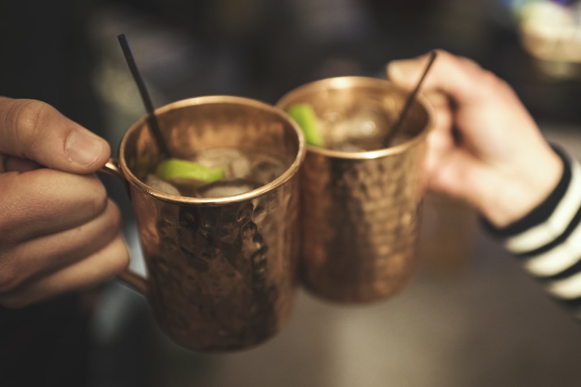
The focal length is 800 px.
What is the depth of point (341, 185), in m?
0.40
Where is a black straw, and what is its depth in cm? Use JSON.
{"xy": [144, 97], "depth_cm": 39.2}
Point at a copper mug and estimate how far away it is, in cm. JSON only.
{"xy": [217, 235], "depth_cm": 35.9}
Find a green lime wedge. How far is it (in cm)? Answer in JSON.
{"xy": [187, 170], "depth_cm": 38.4}
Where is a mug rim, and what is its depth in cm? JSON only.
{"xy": [220, 199], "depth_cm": 34.6}
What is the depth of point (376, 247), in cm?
42.3
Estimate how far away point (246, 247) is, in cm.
36.8
